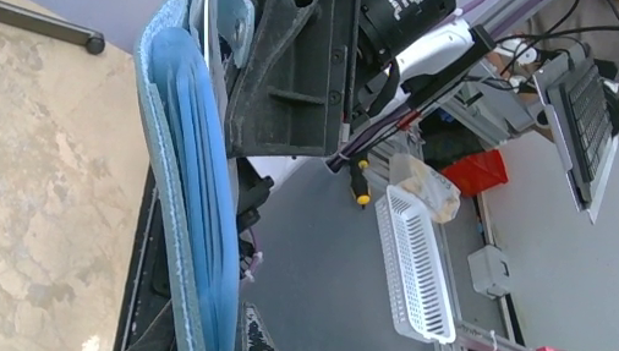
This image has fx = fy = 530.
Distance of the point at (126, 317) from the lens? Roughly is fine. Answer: Roughly 53 centimeters
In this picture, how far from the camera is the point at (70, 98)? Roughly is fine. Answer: Roughly 64 centimeters
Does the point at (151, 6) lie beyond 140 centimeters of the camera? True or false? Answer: False
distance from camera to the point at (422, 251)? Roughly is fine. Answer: Roughly 93 centimeters
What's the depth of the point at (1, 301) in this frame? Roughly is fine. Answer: Roughly 45 centimeters
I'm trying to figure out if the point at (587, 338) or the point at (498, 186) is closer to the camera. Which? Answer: The point at (587, 338)
